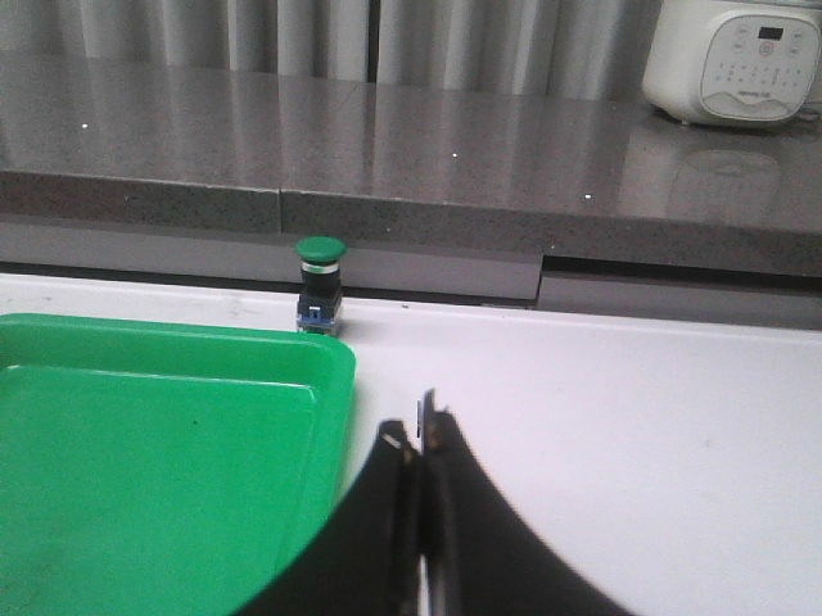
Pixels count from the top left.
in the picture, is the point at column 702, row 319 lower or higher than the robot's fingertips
higher
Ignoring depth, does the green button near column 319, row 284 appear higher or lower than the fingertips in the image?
higher
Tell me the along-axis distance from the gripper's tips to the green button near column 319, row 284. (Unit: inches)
about 13.4 in
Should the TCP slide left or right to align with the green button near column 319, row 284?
left
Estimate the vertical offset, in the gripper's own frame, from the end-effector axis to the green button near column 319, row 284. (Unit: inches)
3.4 in down
